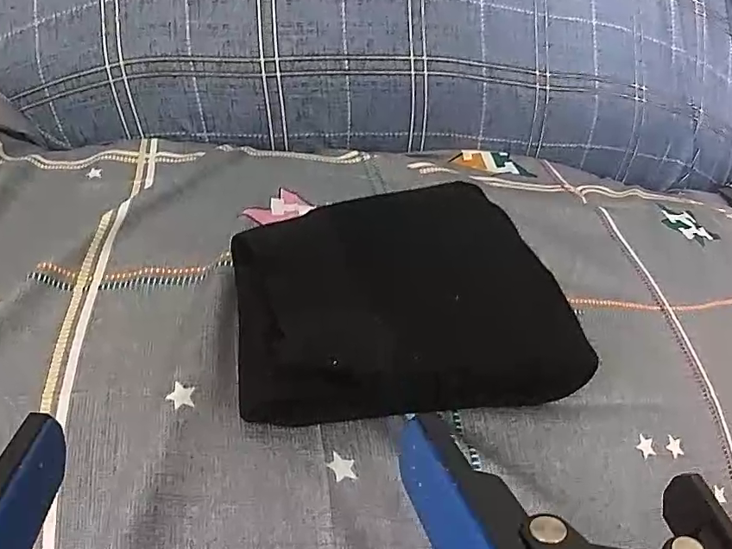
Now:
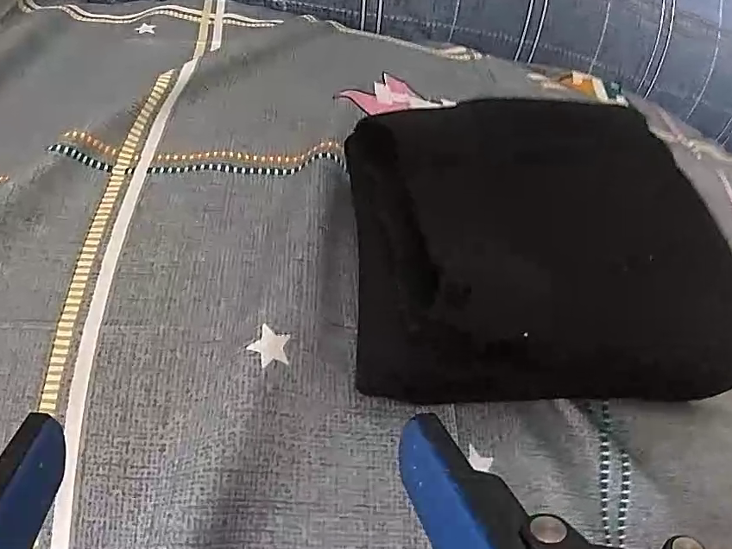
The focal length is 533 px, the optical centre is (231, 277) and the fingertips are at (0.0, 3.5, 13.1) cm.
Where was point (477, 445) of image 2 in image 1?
[340, 452]
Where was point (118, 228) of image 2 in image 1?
[80, 329]
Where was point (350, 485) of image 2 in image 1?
[243, 483]
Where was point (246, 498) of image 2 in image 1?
[170, 494]
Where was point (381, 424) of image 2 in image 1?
[264, 441]
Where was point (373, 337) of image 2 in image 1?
[248, 384]
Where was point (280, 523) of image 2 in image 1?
[195, 510]
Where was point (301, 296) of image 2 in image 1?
[203, 361]
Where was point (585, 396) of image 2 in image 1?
[436, 410]
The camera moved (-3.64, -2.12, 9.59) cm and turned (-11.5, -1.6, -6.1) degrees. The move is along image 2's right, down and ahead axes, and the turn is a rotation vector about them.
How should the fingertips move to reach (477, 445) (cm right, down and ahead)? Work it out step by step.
In image 1: (340, 452)
Lens distortion: too large to triangulate
Depth ≈ 18.0 cm
Right of the camera ≈ 9.4 cm
Down from the camera ≈ 6.4 cm
From the fingertips = (right, down, depth) − fingertips = (9.4, 6.4, 18.0) − (0.0, 3.5, 13.1) = (9.4, 2.9, 4.9) cm
Between the fingers? no
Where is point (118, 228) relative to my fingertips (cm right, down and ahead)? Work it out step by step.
In image 1: (80, 329)
Lens distortion: too large to triangulate
Depth ≈ 23.2 cm
Right of the camera = (x − centre x) × depth ÷ focal length = (118 − 231) × 23.2 ÷ 533 = -4.9 cm
Down from the camera = (y − centre y) × depth ÷ focal length = (228 − 277) × 23.2 ÷ 533 = -2.1 cm
From the fingertips = (right, down, depth) − fingertips = (-4.9, -2.1, 23.2) − (0.0, 3.5, 13.1) = (-4.9, -5.6, 10.1) cm
Between the fingers? no
